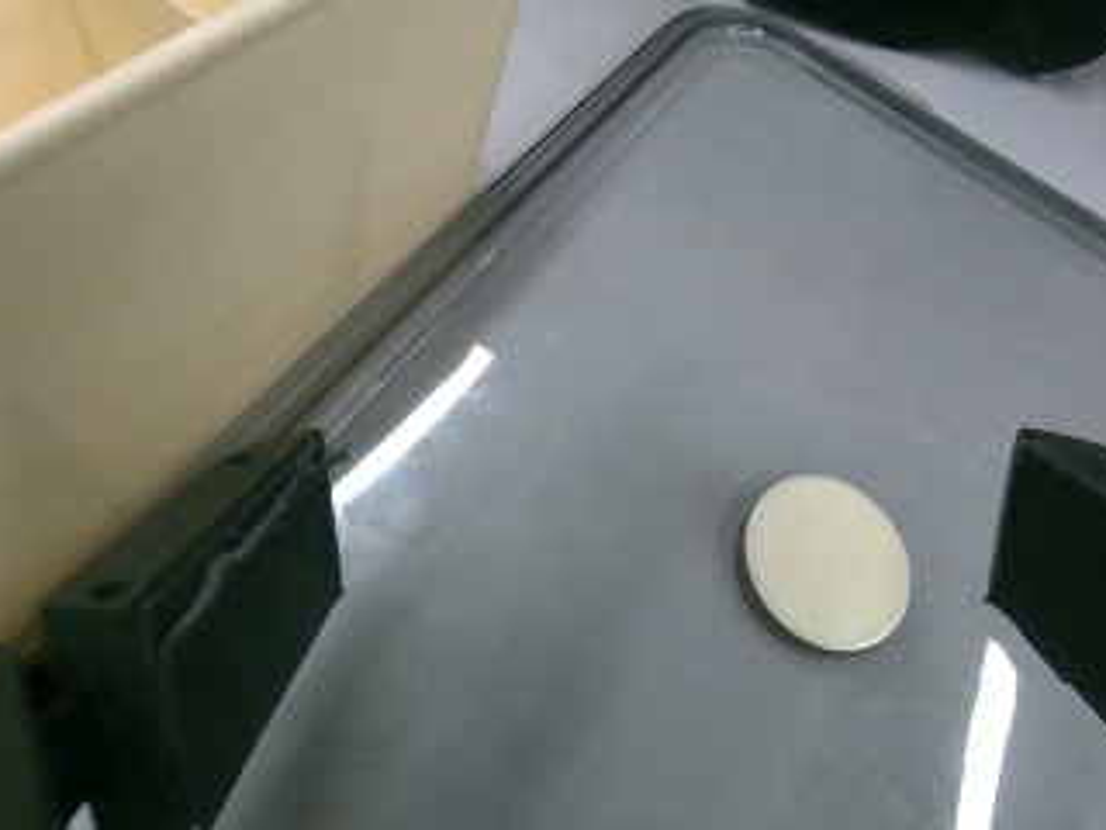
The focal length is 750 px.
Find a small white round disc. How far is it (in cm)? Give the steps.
Position in the image: (824, 544)
Edge pixels: (826, 478), (826, 648)
Apparent size = 648 - 478 = 170 px
Real size ~ 3.4 cm
Depth = focal length * real size / apparent size = 750 * 3.4 / 170 = 15.0 cm
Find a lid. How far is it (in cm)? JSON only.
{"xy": [762, 292], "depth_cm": 18.0}
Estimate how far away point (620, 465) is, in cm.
14.9
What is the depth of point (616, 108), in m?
0.196
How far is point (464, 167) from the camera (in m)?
0.159
